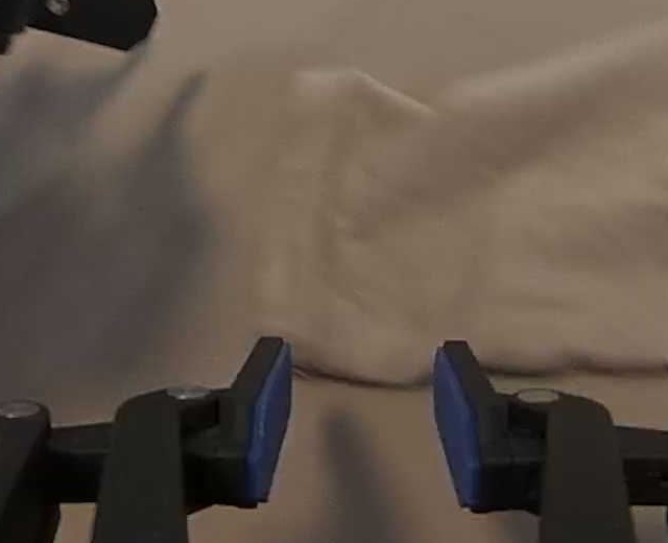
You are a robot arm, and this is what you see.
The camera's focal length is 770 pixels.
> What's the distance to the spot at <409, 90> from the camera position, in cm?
21.1 centimeters
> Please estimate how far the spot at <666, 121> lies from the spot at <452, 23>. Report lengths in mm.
67 millimeters
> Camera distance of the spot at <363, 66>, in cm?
21.7 centimeters
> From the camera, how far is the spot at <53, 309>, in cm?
22.5 centimeters
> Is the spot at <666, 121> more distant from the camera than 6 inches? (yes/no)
yes
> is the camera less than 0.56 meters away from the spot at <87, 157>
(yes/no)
yes
